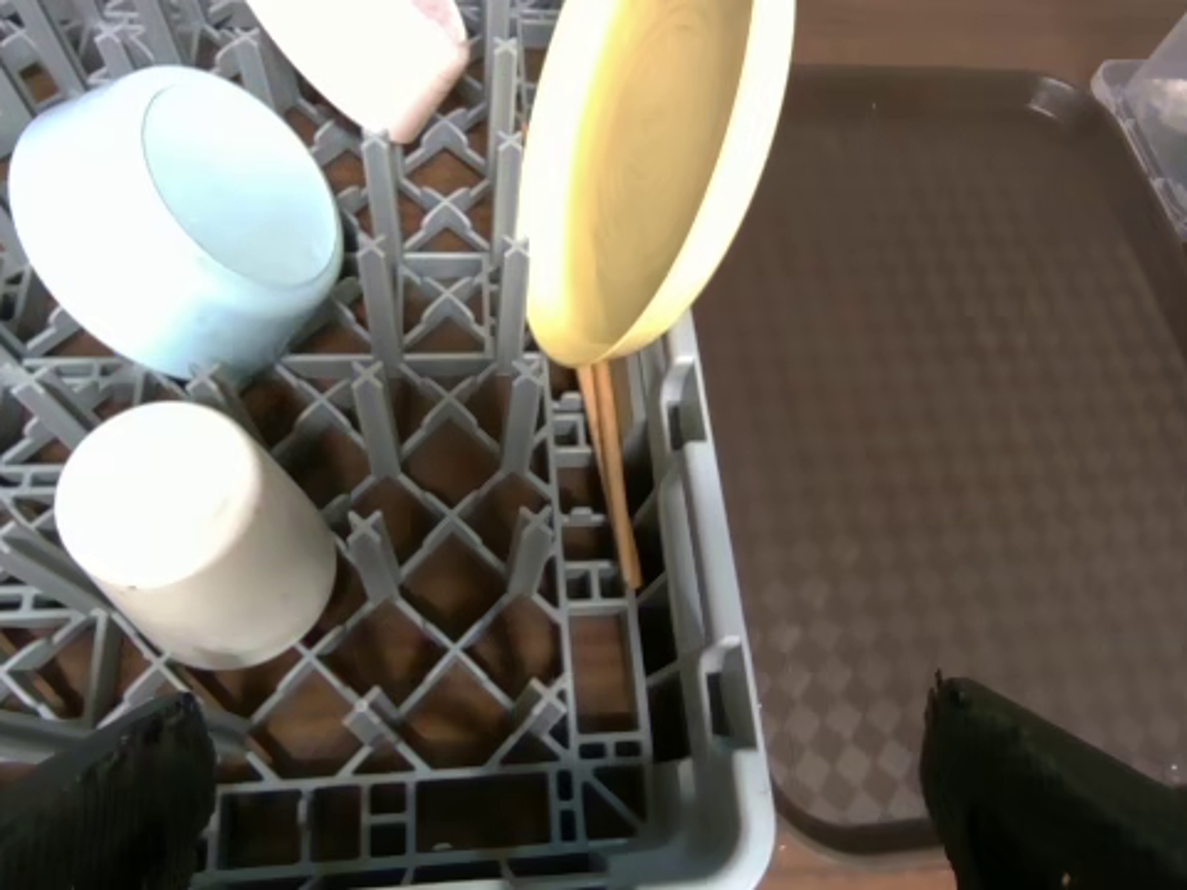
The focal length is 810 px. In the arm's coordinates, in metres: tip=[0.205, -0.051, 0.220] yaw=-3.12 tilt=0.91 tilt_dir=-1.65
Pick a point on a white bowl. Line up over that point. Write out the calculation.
White bowl: pixel (171, 201)
Where the gripper would land: (477, 796)
Gap right in the image ≈ -0.114 m
Gap up in the image ≈ 0.179 m
Image right, in the arm's axes = (cos(yaw), sin(yaw)) = (cos(-3.12), sin(-3.12)) = (-1.000, -0.022)
Image up, in the arm's axes = (-sin(yaw), cos(yaw)) = (0.022, -1.000)
Move = gap right × image right + gap up × image up = -0.114 × (-1.000, -0.022) + 0.179 × (0.022, -1.000) = (0.118, -0.176) m
New position = tip + move = (0.205, -0.051) + (0.118, -0.176) = (0.323, -0.227) m
Distance to move = √(0.118² + (-0.176)²) = 0.212 m
Already lined up (within 0.02 m)? 0.212 ≥ 0.02, so no
